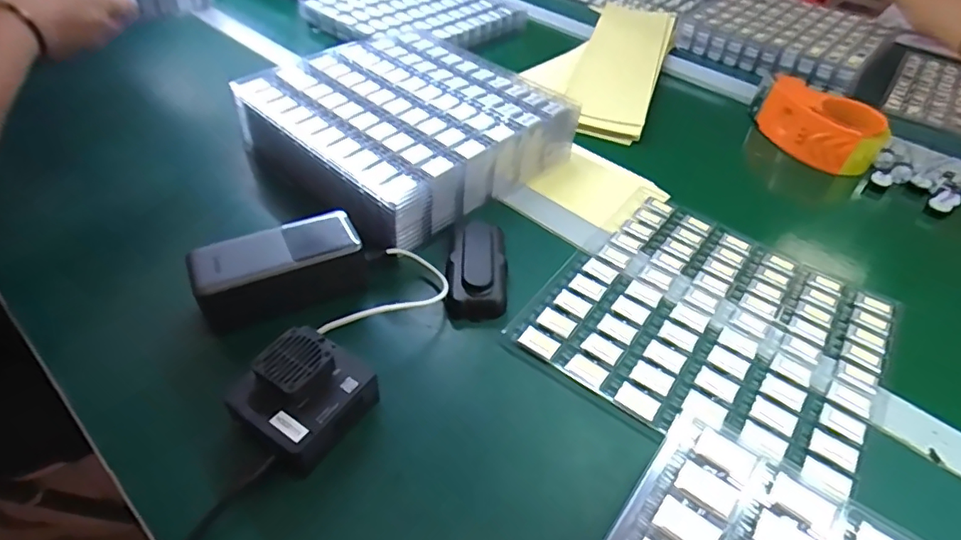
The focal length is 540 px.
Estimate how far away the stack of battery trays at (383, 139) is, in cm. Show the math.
Opposite edges: (231, 83), (579, 113)
True span: about 39.1 cm
Apparent span = sqrt((579 - 231)^2 + (113 - 83)^2) = 349 px
Depth = focal length * true span / apparent span = 540 * 39.1 / 349 = 60.5 cm
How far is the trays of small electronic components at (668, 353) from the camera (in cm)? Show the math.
Opposite edges: (507, 326), (855, 484)
True span: about 33.0 cm
Apparent span = sqrt((855 - 507)^2 + (484 - 326)^2) = 382 px
Depth = focal length * true span / apparent span = 540 * 33.0 / 382 = 46.6 cm
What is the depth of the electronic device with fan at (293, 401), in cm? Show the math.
Opposite edges: (346, 350), (259, 441)
True span: about 8.7 cm
Apparent span = sqrt((346 - 259)^2 + (441 - 350)^2) = 126 px
Depth = focal length * true span / apparent span = 540 * 8.7 / 126 = 37.3 cm
